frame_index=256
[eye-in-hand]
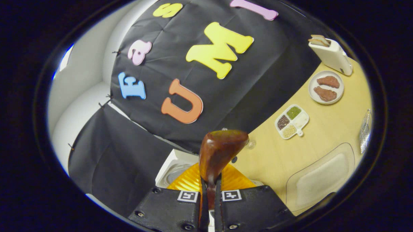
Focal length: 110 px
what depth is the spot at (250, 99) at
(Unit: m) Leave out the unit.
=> 0.631
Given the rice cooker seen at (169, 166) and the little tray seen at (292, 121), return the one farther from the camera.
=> little tray
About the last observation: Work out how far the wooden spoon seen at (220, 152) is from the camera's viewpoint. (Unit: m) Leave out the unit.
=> 0.069
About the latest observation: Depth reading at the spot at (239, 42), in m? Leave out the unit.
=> 0.462
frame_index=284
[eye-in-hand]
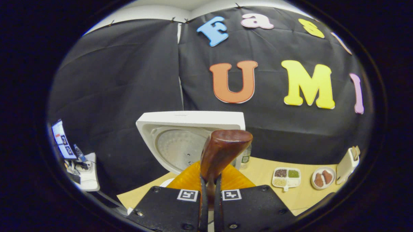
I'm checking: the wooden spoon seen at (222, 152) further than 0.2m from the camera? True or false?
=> False
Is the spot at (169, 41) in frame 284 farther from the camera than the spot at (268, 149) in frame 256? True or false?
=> True
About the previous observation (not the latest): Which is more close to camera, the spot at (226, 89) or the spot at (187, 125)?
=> spot at (226, 89)
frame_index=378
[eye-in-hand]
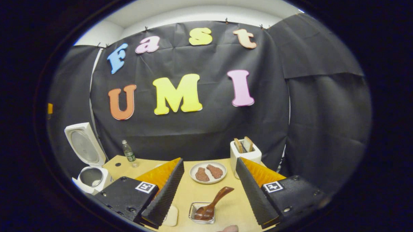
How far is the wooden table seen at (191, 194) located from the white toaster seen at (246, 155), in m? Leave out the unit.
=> 0.324
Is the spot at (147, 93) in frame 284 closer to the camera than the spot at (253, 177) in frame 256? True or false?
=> False
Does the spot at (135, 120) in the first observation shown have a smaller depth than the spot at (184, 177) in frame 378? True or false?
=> False
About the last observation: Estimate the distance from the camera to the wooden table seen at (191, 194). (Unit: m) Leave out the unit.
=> 0.369
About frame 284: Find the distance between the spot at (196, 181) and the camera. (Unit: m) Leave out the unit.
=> 0.089
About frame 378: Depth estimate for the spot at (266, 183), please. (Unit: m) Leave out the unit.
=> 0.068
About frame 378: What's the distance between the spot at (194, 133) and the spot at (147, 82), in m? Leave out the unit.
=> 0.581
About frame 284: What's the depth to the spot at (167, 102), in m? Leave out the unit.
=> 0.788
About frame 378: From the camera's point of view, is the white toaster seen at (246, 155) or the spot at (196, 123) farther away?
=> spot at (196, 123)
